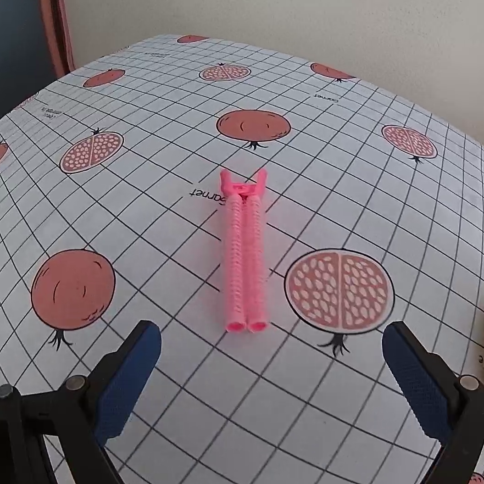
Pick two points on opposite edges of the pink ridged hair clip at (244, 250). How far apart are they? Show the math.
Real size ≈ 2.2 cm
Edges: (222, 251), (263, 250)
Size in the image = √((263 − 222)² + (251 − 250)²) = 41 px
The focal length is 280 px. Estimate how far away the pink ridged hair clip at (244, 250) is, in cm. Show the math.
Distance = focal length × real size ÷ size in the image = 280 × 2.2 ÷ 41 = 15.0 cm
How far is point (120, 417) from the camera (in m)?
0.07
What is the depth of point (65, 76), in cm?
35.0
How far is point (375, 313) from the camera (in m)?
0.16
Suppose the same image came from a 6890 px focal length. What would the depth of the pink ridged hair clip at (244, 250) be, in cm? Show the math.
Distance = focal length × real size ÷ size in the image = 6890 × 2.2 ÷ 41 = 369.7 cm
